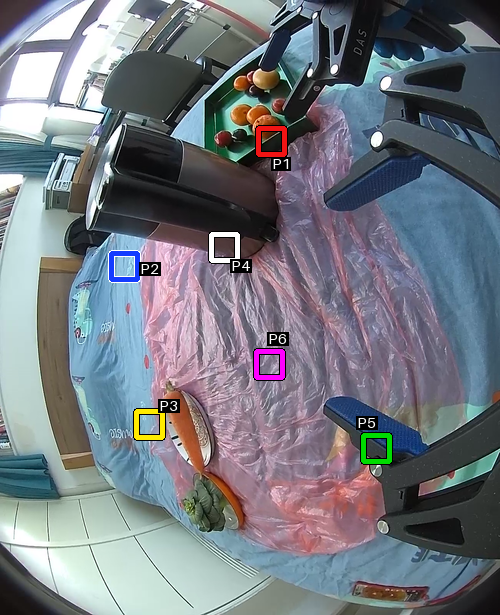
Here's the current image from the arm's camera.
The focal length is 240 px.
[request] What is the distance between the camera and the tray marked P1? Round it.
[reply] ~29 centimetres
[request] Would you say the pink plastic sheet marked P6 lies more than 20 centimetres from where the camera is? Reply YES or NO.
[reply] YES
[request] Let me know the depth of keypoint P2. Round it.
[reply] ~86 centimetres
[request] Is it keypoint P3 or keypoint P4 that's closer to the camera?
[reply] keypoint P4
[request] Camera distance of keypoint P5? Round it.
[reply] ~7 centimetres
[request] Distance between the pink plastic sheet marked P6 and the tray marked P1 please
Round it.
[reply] ~32 centimetres
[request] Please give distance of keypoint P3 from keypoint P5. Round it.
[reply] ~81 centimetres
